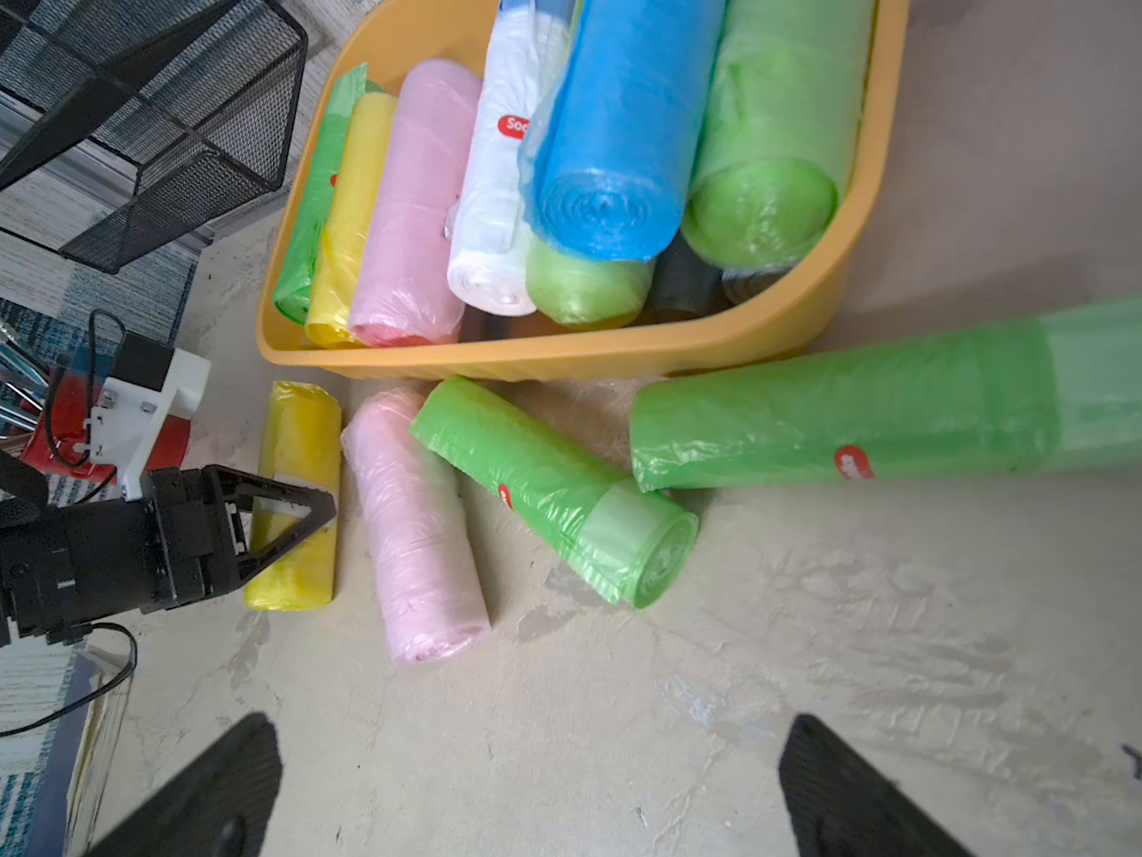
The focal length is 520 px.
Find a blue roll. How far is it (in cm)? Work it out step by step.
Pixel: (617, 145)
Edges: (553, 107), (698, 138)
Size in the image = √((698 - 553)² + (138 - 107)²) = 148 px
Actual size ≈ 4.4 cm
Depth = focal length × actual size / size in the image = 520 × 4.4 / 148 = 15.5 cm
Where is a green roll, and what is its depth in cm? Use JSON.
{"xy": [623, 533], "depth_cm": 20.2}
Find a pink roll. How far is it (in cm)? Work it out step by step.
Pixel: (407, 309)
Edges: (400, 346), (453, 63)
Size in the image = √((453 - 400)² + (346 - 63)²) = 288 px
Actual size ≈ 13.6 cm
Depth = focal length × actual size / size in the image = 520 × 13.6 / 288 = 24.6 cm
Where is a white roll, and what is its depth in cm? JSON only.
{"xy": [531, 36], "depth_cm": 23.1}
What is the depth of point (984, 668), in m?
0.165
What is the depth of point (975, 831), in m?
0.157
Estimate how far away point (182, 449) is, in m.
0.540
